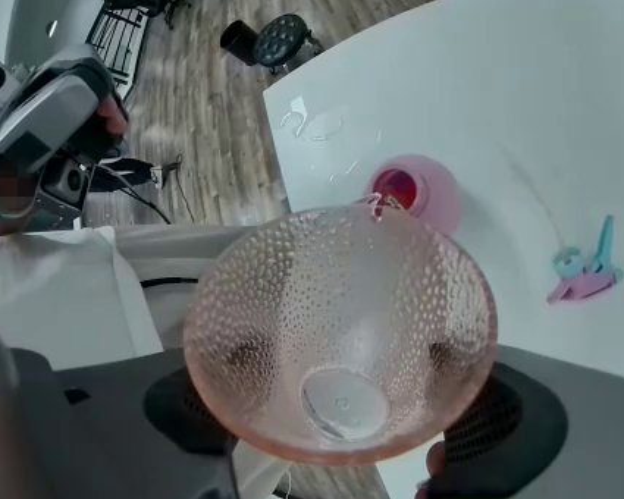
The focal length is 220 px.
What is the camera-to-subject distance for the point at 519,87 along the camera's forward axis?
14.0cm

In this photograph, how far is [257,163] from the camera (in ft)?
4.483

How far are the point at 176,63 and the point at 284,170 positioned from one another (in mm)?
2949

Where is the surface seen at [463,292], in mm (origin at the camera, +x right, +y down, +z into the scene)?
(51, 16, 66)

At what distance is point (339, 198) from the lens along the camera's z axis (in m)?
0.271

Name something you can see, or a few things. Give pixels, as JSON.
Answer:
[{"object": "smooth white table", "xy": [542, 78]}]

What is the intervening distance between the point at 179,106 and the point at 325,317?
2.623m

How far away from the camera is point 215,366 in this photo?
0.257 ft

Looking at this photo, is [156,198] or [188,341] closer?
[188,341]

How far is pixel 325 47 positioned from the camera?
1.019m

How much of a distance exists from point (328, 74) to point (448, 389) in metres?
0.352

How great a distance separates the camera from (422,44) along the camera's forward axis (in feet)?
0.607

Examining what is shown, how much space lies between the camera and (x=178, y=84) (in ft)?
6.072

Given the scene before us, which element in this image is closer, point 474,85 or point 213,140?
point 474,85

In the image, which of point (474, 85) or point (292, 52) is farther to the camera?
point (292, 52)

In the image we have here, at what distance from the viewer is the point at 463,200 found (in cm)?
19.7

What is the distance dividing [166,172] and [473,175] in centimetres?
251.8

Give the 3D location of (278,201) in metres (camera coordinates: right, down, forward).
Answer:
(-0.206, -0.283, 1.316)
